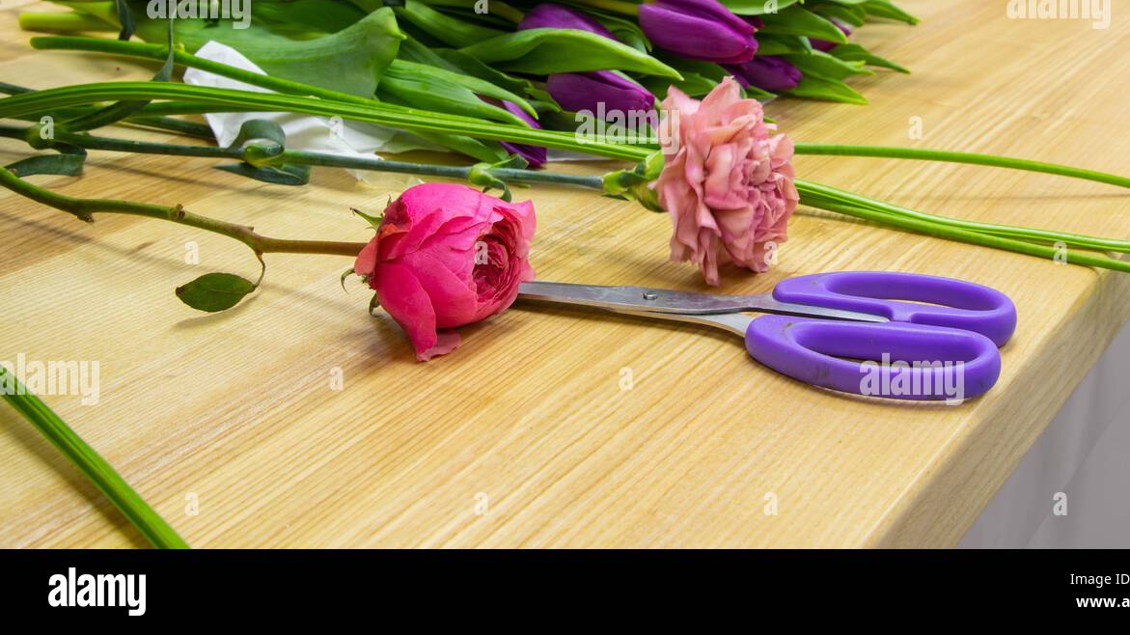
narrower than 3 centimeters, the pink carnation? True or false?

False.

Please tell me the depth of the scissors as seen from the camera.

Around 72 centimeters.

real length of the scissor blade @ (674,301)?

Around 14 centimeters.

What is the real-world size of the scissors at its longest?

Around 18 centimeters.

